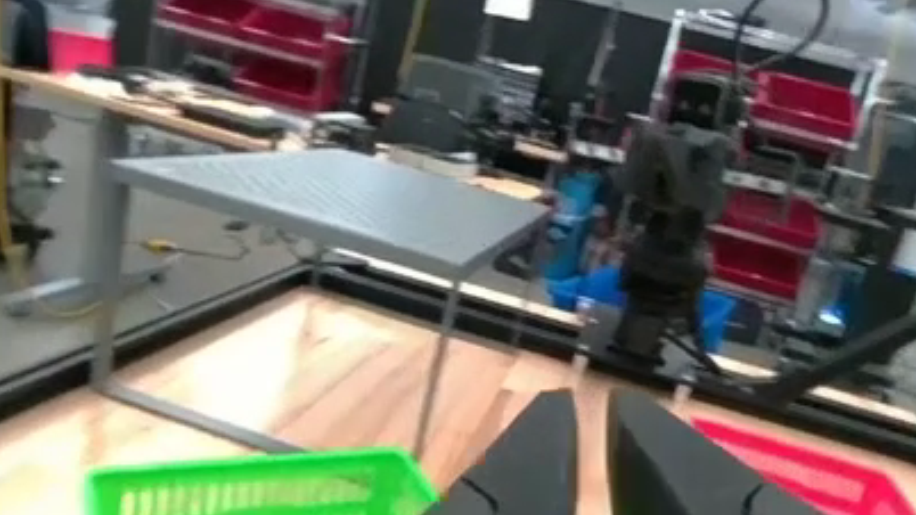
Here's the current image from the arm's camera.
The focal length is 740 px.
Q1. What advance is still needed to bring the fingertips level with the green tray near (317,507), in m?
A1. 0.219 m

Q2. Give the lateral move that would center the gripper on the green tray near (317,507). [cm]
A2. 11.8 cm left

